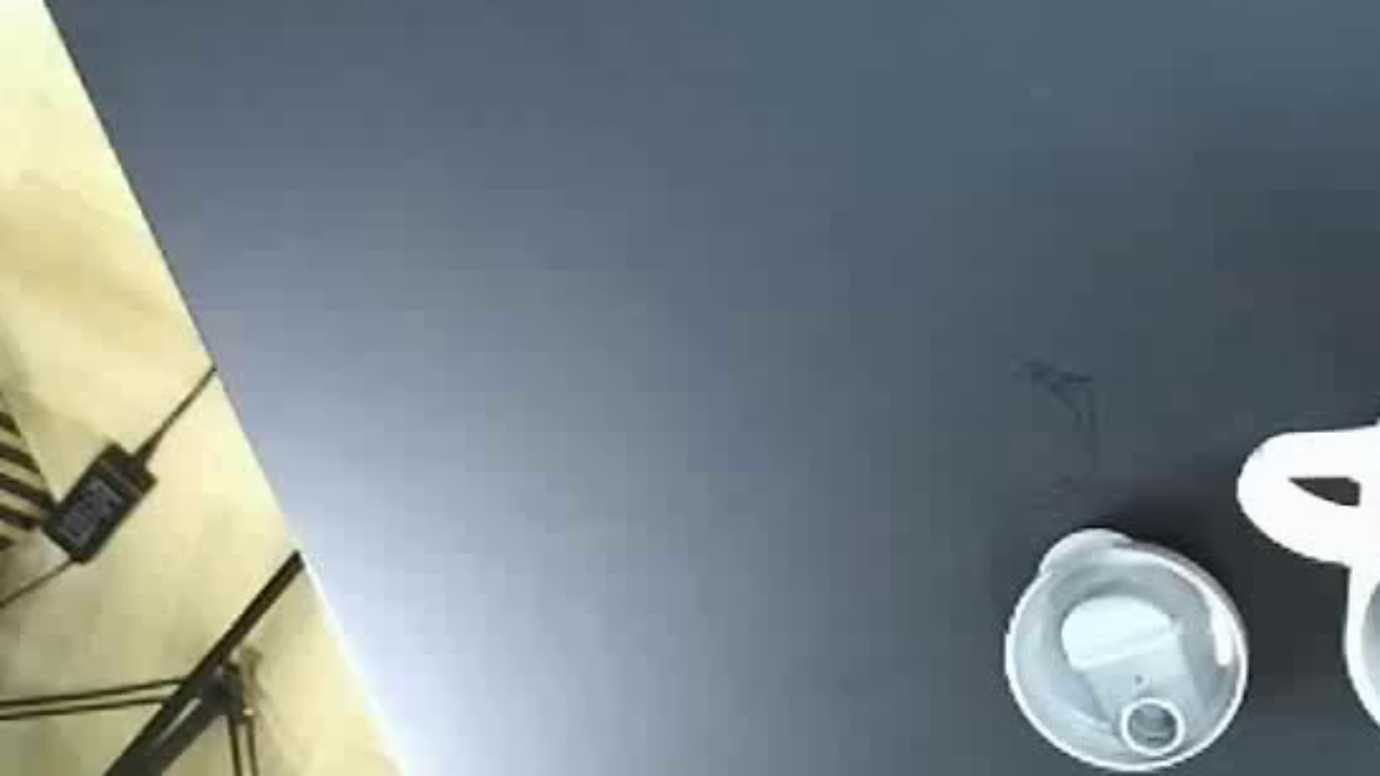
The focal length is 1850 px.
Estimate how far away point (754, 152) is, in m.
0.626
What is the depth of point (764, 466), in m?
0.687
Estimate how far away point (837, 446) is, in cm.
67.7
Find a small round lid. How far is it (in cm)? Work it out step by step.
Location: (1125, 648)
Edge pixels: (1019, 599), (1234, 716)
Size in the image = √((1234 − 1019)² + (716 − 599)²) = 245 px
Real size ≈ 9.0 cm
Distance from the camera = focal length × real size / size in the image = 1850 × 9.0 / 245 = 68.0 cm
